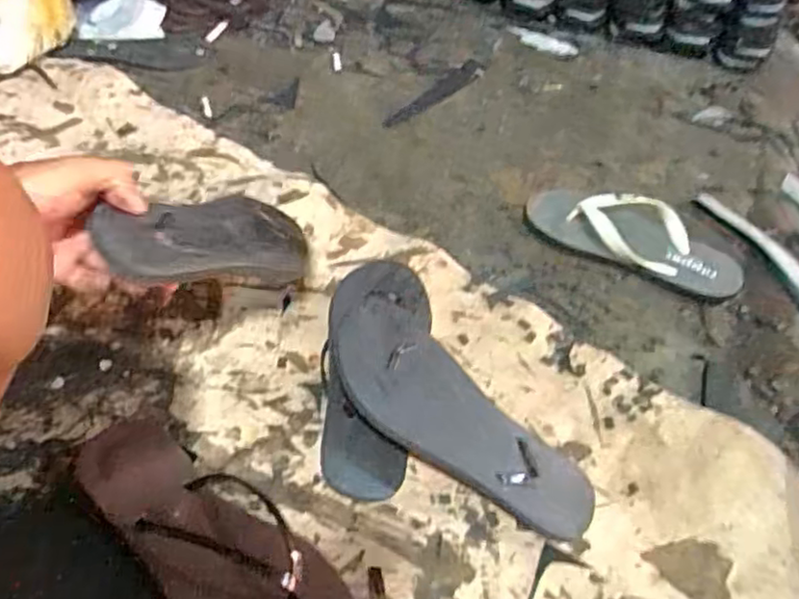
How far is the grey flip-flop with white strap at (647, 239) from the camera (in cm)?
77.5
